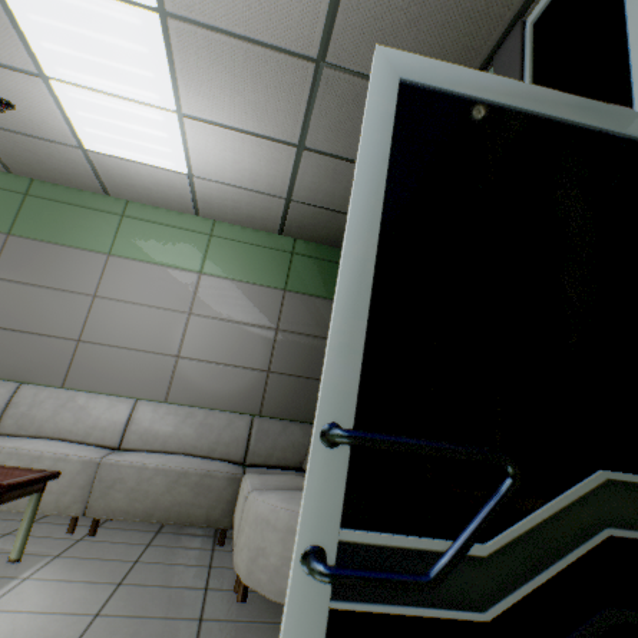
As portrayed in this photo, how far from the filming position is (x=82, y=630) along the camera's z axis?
2.40m

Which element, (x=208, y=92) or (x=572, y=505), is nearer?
(x=572, y=505)

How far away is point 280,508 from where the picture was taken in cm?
273

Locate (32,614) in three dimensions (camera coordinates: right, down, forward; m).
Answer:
(-1.34, 1.39, 2.52)

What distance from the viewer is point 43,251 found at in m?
5.35

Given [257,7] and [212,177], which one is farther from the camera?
[212,177]

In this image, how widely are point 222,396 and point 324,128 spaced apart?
10.3 feet

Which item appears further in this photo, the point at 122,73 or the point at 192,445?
the point at 192,445

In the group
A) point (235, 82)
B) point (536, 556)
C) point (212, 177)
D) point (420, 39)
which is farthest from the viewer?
point (212, 177)

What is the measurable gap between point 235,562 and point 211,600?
0.22m

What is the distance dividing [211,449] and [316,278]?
226 cm

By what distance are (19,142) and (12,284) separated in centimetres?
147

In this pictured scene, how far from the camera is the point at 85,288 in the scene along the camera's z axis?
5.34 m

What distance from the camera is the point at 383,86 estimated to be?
3.78 ft

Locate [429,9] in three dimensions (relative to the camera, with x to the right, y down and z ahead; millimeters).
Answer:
(622, -1748, 2381)

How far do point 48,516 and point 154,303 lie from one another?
218 centimetres

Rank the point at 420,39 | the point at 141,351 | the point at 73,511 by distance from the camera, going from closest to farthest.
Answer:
the point at 420,39 < the point at 73,511 < the point at 141,351

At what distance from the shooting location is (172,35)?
2.97m

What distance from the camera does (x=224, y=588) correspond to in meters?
3.16

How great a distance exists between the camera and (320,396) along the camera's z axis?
0.96 metres

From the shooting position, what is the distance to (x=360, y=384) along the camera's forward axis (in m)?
0.99

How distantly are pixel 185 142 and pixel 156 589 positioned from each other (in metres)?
3.42

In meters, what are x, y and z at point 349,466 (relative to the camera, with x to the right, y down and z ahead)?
(0.07, 0.29, 0.95)
